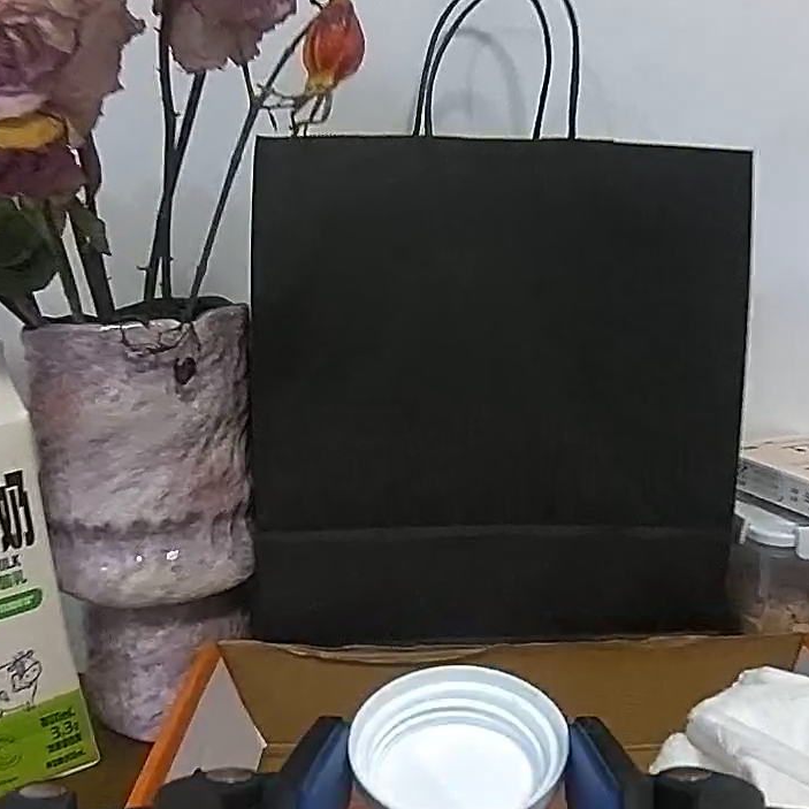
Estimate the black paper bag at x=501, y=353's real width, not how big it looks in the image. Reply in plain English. About 247mm, judging by the image.
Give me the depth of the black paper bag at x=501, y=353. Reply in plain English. Estimated at 418mm.
